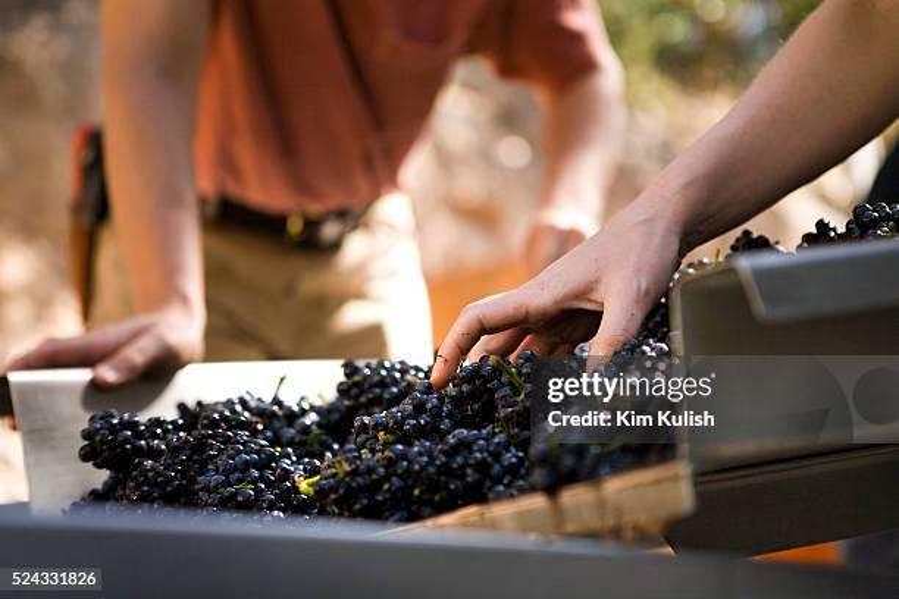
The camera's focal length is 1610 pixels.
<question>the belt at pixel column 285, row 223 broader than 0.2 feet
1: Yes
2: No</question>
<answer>2</answer>
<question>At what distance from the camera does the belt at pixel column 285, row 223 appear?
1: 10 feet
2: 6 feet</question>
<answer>2</answer>
